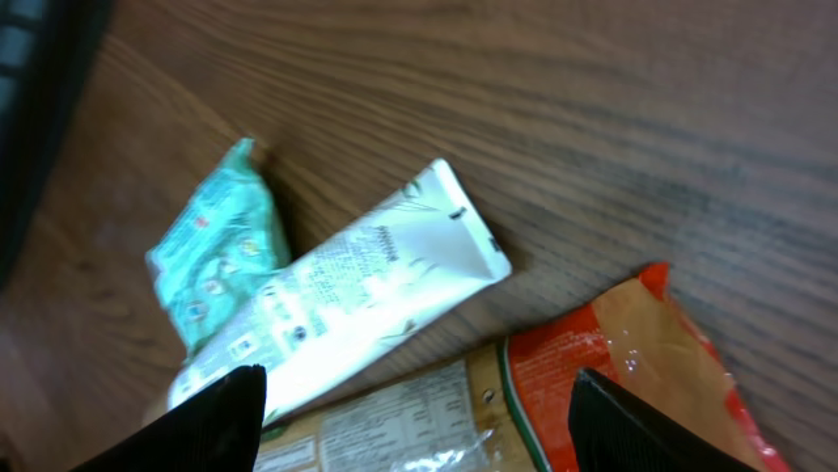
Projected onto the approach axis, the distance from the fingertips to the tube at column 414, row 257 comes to nine centimetres.
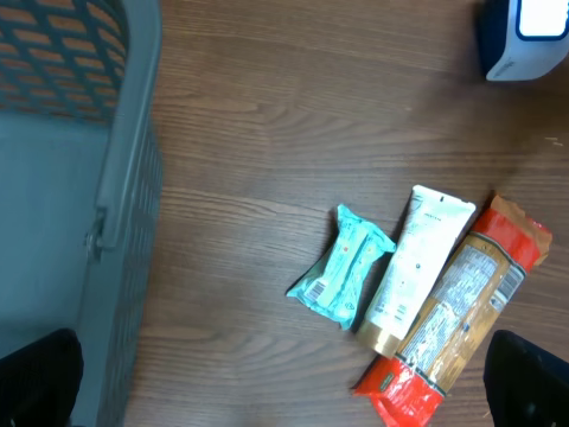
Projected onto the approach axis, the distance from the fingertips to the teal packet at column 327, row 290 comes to twenty-nine centimetres.
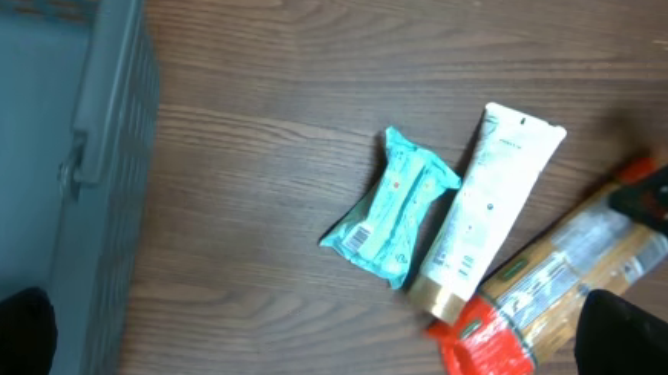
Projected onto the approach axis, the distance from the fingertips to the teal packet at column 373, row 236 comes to twenty-nine centimetres.
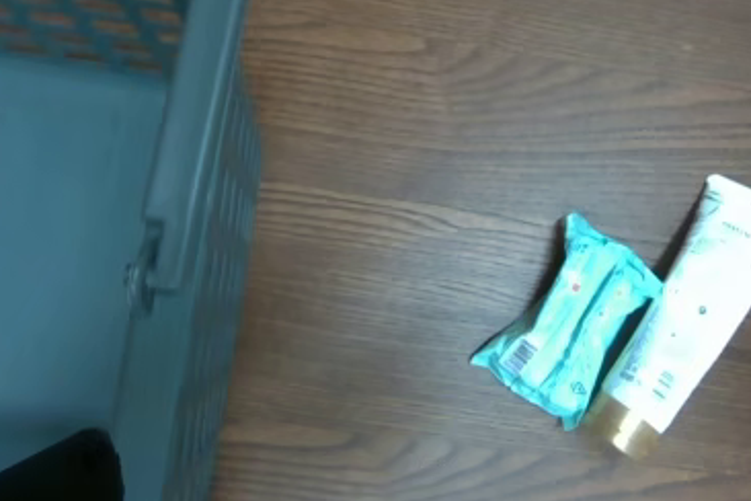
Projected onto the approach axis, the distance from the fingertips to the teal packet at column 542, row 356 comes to twenty-nine centimetres.
